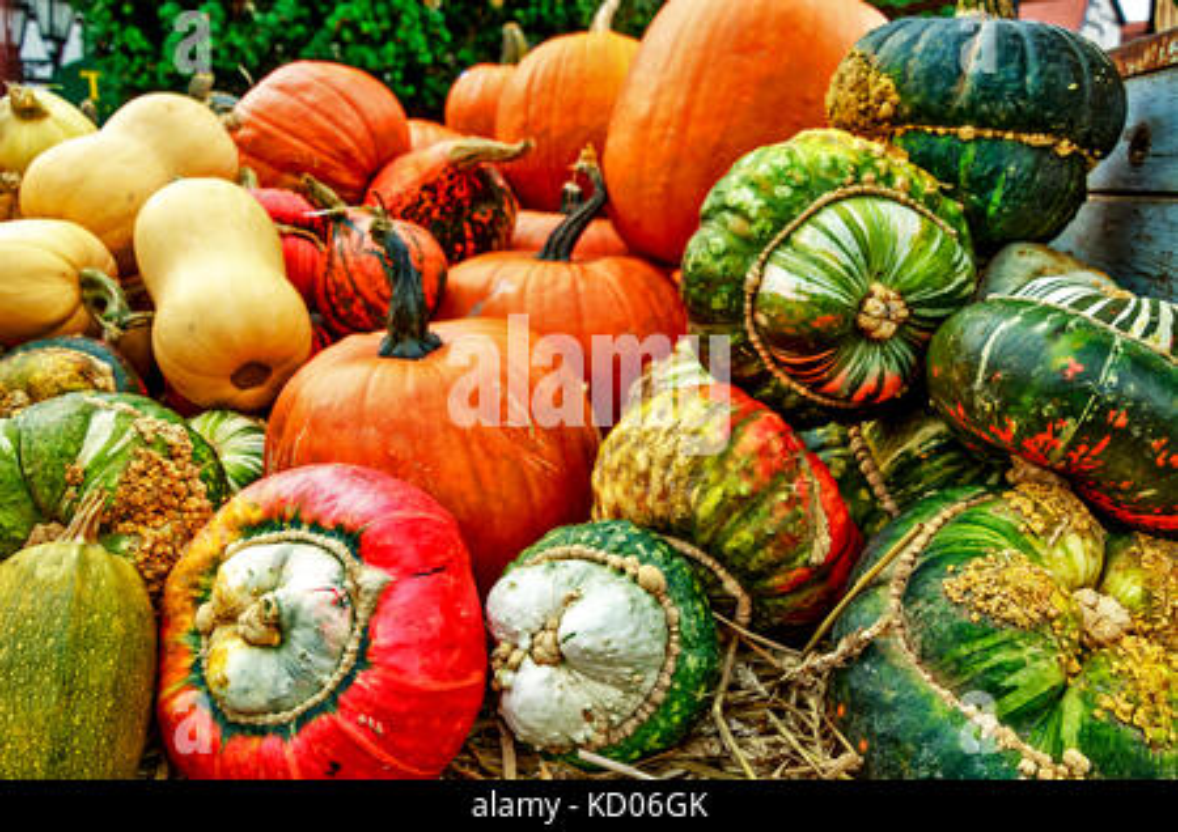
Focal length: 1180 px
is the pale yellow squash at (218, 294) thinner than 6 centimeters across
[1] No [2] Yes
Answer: [1] No
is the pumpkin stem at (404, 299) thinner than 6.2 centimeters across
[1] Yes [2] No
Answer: [1] Yes
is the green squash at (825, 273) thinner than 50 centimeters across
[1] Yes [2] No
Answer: [1] Yes
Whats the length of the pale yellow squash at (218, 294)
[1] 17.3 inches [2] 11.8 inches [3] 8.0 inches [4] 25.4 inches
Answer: [3] 8.0 inches
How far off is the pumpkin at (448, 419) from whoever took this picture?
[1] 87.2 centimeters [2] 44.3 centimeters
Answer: [1] 87.2 centimeters
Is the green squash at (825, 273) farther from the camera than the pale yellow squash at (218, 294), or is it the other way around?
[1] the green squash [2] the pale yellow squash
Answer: [2] the pale yellow squash
